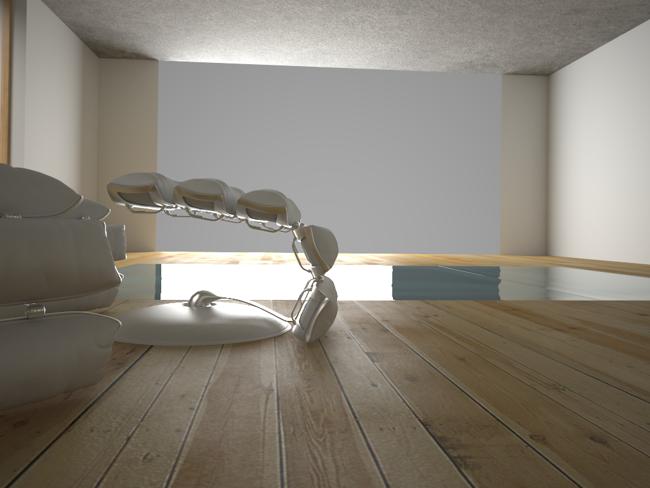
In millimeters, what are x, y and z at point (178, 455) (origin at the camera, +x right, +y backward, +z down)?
(-185, -711, 289)

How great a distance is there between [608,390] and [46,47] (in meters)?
5.88

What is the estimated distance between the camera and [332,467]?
68 centimetres

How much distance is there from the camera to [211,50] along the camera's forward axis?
22.3ft

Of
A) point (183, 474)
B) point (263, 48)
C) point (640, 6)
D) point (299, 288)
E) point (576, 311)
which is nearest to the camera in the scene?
point (183, 474)

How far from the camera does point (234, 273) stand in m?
3.71

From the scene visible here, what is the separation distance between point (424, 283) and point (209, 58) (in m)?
5.05

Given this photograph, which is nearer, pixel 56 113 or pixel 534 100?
pixel 56 113

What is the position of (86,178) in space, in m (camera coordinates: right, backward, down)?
(-2.85, -6.71, -0.57)

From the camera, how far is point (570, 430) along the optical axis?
2.69 feet

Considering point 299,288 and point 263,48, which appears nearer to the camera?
point 299,288

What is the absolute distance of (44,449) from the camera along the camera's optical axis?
2.38 ft

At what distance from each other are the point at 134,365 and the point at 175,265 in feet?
11.2

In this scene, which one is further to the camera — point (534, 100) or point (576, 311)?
point (534, 100)

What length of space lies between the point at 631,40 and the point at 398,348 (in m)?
5.91

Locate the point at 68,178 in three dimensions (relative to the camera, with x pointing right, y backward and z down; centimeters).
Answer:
(-280, -613, -53)

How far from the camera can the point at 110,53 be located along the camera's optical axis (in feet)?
22.8

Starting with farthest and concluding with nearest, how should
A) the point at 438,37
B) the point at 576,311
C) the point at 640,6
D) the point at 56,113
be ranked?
1. the point at 438,37
2. the point at 56,113
3. the point at 640,6
4. the point at 576,311

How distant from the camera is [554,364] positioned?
1.24 meters

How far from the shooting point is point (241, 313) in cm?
158

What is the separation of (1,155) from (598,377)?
517 cm

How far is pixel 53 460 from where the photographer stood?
69 cm

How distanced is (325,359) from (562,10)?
5332 millimetres
